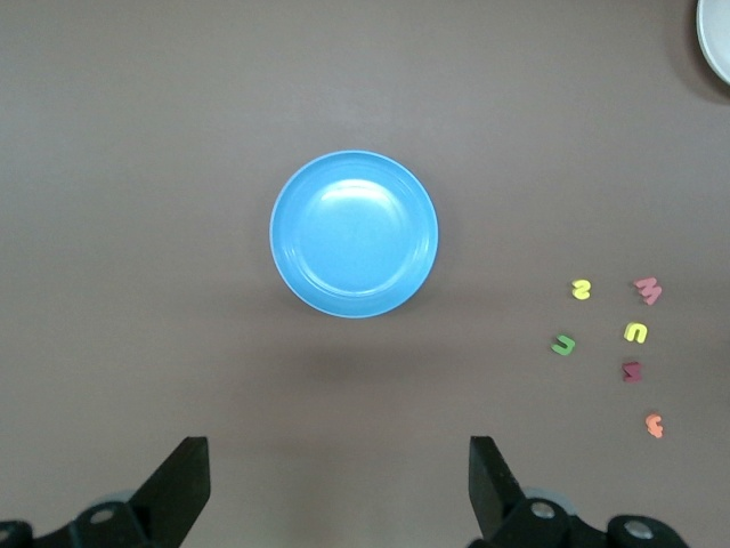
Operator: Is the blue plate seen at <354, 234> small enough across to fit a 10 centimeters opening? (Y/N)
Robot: N.
